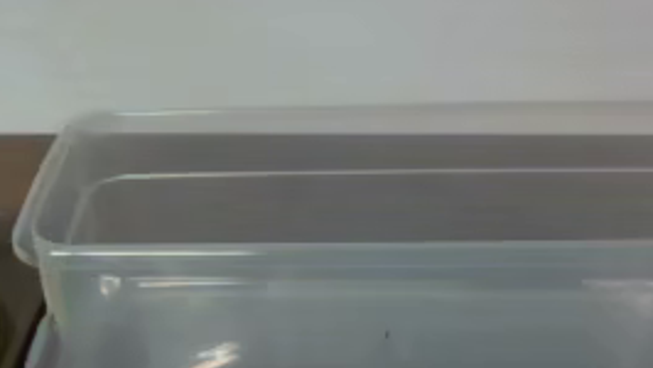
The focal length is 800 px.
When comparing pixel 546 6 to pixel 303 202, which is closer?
pixel 303 202

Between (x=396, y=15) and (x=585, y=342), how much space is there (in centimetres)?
27.5

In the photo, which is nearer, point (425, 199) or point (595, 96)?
point (425, 199)

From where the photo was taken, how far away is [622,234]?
42.5 centimetres

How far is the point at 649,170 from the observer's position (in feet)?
1.346

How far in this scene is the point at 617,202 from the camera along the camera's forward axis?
0.416m

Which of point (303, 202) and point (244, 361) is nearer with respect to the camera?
point (244, 361)

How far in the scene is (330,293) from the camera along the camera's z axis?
0.362 m

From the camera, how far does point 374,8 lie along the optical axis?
58.0 cm

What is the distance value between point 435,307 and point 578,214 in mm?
85

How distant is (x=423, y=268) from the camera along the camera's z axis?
352 millimetres

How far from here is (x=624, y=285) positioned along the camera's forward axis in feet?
1.431

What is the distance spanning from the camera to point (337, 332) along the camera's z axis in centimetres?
37.2

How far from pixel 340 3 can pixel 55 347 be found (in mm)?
327

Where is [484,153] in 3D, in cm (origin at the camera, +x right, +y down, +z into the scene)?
(7.3, -1.4, 40.3)

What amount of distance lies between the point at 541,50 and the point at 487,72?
0.038m

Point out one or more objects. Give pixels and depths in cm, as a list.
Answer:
- tub (435, 266): 35.4 cm

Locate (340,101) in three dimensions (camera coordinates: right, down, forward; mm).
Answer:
(7, -60, 608)
